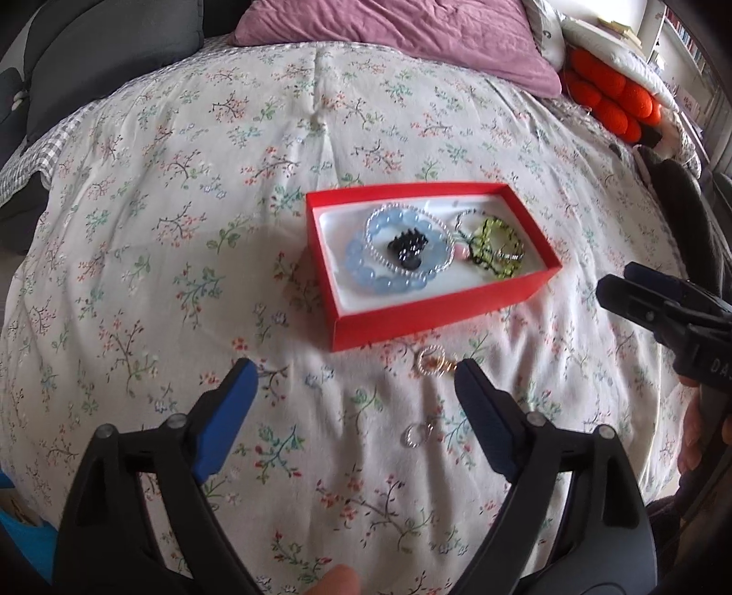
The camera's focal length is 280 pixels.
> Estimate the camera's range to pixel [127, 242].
202 mm
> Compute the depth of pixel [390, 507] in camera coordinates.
137 mm
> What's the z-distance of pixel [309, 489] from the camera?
138 mm
